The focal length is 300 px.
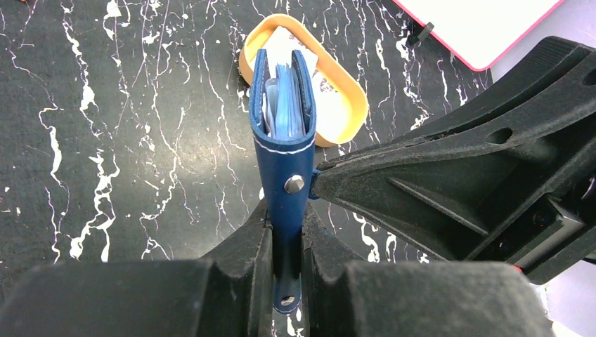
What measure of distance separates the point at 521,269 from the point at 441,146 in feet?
0.21

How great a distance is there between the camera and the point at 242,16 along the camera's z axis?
41.5cm

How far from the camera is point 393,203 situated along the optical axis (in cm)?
14.4

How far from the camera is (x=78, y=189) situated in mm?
321

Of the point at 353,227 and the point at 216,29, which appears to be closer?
the point at 216,29

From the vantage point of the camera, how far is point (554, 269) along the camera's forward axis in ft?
0.41

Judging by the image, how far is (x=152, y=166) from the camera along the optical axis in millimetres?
353

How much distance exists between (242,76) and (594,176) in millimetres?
368

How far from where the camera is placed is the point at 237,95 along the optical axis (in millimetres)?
402

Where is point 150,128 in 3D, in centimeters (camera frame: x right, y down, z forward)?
(-16.6, -5.1, 35.5)

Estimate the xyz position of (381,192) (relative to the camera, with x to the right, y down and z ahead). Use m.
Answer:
(0.041, 0.010, 0.141)

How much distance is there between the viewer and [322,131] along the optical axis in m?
0.44

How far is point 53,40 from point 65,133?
10.2cm

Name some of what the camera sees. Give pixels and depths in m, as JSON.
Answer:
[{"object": "navy card holder", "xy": [282, 166], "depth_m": 0.087}, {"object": "oval orange tin", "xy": [346, 112], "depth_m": 0.459}]

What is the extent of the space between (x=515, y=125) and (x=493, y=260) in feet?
0.20

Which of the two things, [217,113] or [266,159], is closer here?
[266,159]

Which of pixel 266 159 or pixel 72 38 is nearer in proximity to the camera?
pixel 266 159

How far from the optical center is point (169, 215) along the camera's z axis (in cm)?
35.5
